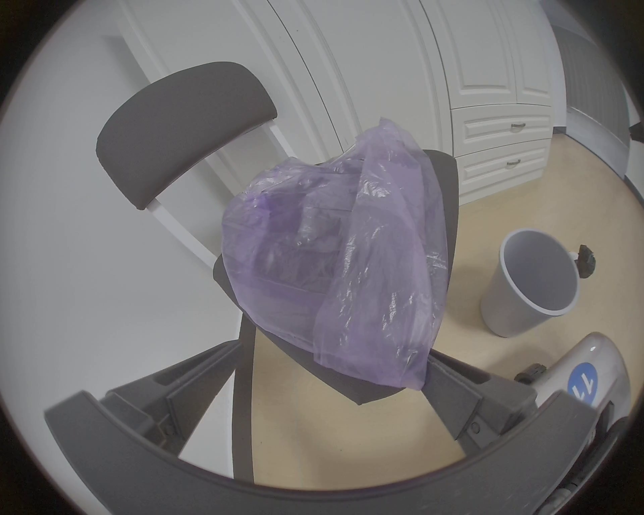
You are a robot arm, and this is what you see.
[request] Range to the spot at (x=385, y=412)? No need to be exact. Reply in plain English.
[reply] From the viewpoint of this photo, the spot at (x=385, y=412) is 36 cm away.
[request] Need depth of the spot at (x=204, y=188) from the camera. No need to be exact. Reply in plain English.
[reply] From the lens, the spot at (x=204, y=188) is about 67 cm away.
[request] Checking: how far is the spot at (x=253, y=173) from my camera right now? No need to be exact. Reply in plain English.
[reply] The spot at (x=253, y=173) lies at roughly 51 cm from the camera.
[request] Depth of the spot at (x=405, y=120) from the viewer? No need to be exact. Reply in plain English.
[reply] The estimated depth of the spot at (x=405, y=120) from the camera is 41 cm.
